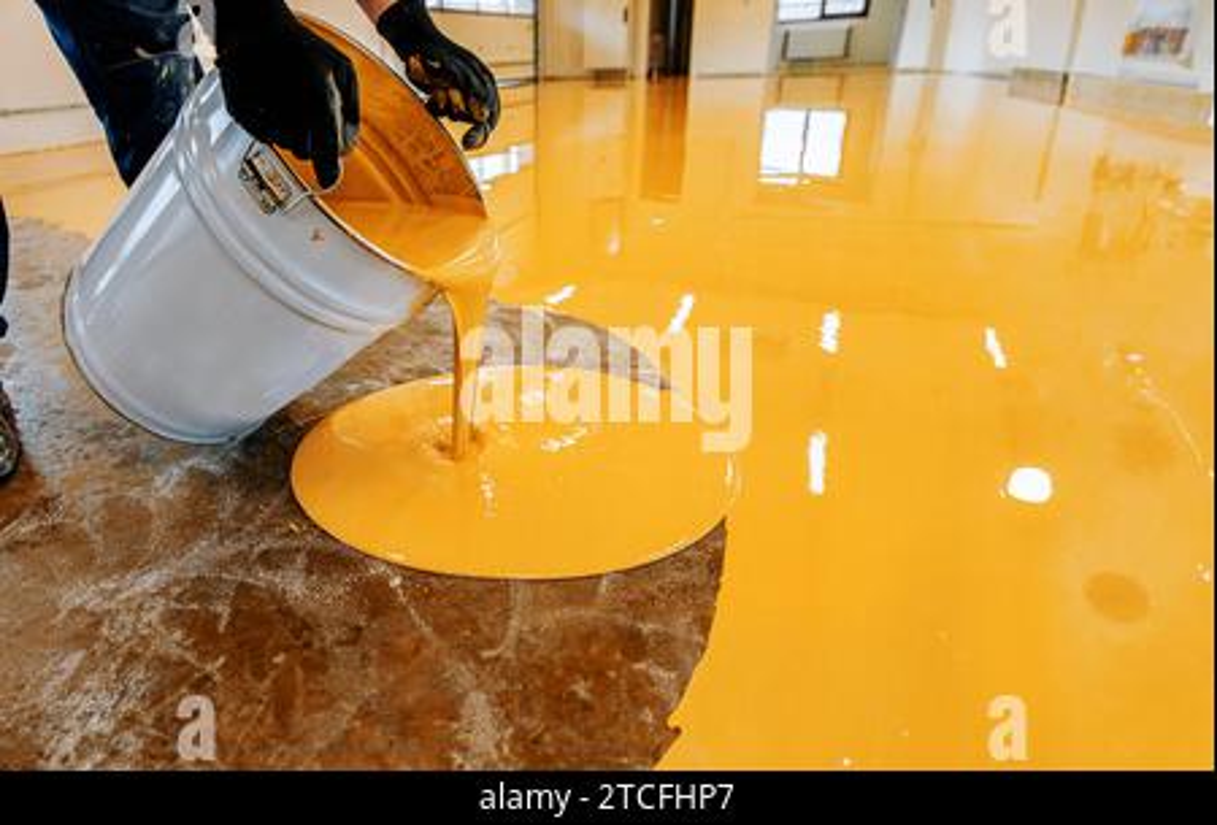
Prompt: Give me the range from the camera to the white bucket.
Response: About 78.4 centimeters.

Prompt: Report the point-to-point distance between the white bucket at (223, 285) and pixel (160, 412).
Response: About 17.2 centimeters.

Prompt: Give the depth of pixel (558, 501) relative to the camera.
Response: About 87.8 centimeters.

Prompt: Please determine whether pixel (160, 412) is closer to the camera than pixel (52, 661). (yes/no)
Response: No.

Prompt: What depth does the camera see pixel (542, 577) at?
Response: About 78.1 centimeters.

Prompt: Between pixel (52, 661) and pixel (542, 577), how far is it?
Response: About 38.2 centimeters.

